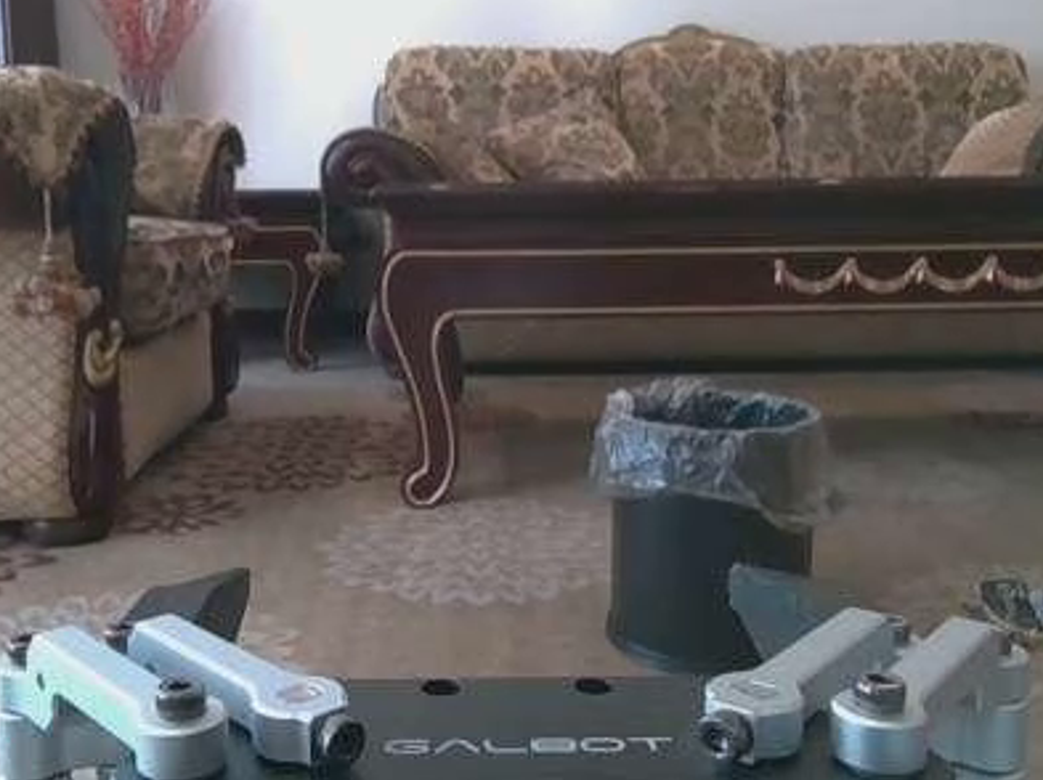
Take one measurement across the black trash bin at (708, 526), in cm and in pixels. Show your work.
Physical size ≈ 20.5 cm
Edges: (614, 526), (813, 526)
Size in pixels = 813 - 614 = 199 px
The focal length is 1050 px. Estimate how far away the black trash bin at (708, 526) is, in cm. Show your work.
Depth = focal length · physical size / size in pixels = 1050 · 20.5 / 199 = 108.2 cm
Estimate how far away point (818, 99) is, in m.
3.358
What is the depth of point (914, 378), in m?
2.771
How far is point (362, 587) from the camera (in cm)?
136.5
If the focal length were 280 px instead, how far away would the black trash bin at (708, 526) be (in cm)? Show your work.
Depth = focal length · physical size / size in pixels = 280 · 20.5 / 199 = 28.8 cm
